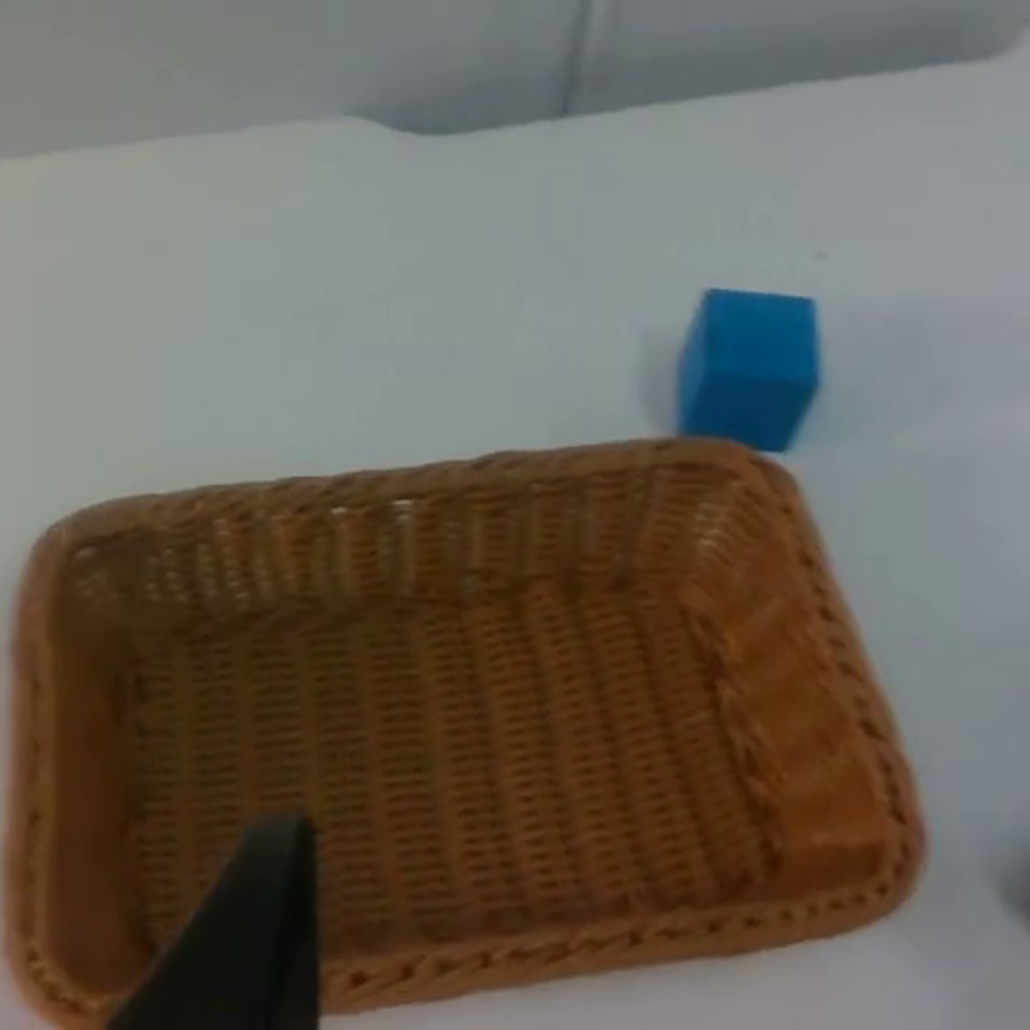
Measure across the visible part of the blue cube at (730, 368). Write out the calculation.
True span ≈ 5.9 cm
Opposite edges: (681, 364), (818, 376)
Apparent span = √((818 - 681)² + (376 - 364)²) = 138 px
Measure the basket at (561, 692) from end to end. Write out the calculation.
True span ≈ 29.1 cm
Opposite edges: (14, 779), (873, 681)
Apparent span = √((873 - 14)² + (779 - 681)²) = 865 px
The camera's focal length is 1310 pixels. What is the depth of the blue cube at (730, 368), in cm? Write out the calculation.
Distance = focal length × true span / apparent span = 1310 × 5.9 / 138 = 56.0 cm
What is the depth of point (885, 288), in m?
0.654
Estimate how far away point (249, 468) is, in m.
0.582
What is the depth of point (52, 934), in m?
0.402
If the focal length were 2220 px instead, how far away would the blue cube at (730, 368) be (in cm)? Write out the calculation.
Distance = focal length × true span / apparent span = 2220 × 5.9 / 138 = 94.9 cm
